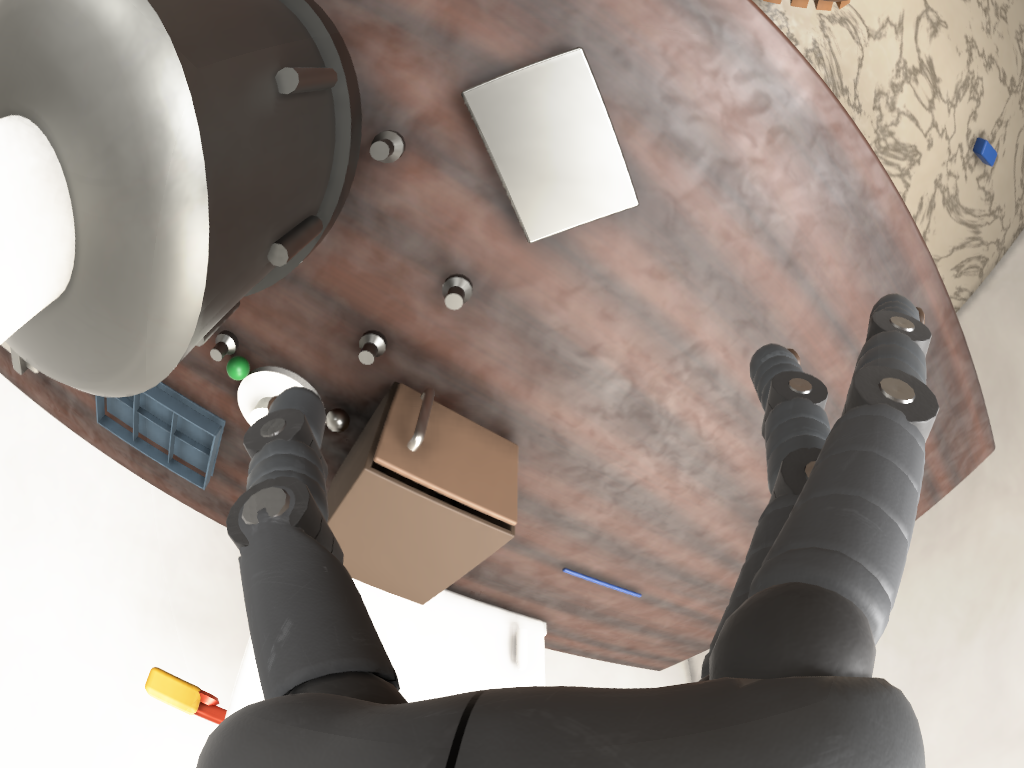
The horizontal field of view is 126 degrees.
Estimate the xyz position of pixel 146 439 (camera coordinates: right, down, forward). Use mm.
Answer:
(-566, 86, 564)

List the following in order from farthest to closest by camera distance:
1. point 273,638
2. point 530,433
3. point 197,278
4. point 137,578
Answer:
point 137,578, point 530,433, point 197,278, point 273,638

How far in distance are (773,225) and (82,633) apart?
1300 millimetres

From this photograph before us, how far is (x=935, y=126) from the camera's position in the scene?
2.706 feet

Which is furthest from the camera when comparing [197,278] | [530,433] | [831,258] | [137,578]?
[137,578]

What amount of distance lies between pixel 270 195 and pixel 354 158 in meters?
0.113

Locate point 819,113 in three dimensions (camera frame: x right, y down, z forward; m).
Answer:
(0.275, -0.242, 0.304)

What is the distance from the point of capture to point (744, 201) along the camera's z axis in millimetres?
362

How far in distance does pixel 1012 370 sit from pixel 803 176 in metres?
1.512

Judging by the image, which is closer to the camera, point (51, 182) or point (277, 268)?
point (51, 182)

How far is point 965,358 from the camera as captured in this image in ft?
1.462

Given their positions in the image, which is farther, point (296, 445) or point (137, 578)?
point (137, 578)

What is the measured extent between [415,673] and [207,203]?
67.1cm

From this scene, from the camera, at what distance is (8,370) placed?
19.35 inches

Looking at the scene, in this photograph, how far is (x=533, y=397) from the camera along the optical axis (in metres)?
0.498

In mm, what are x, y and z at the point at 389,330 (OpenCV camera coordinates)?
(-122, -53, 452)

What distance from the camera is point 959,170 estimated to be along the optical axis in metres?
0.883

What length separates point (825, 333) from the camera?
438mm

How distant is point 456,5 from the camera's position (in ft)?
0.902

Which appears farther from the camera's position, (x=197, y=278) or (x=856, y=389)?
(x=197, y=278)

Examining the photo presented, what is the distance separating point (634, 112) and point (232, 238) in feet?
1.011

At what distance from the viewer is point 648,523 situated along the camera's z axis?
0.630 meters

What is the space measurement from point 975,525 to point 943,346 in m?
1.045
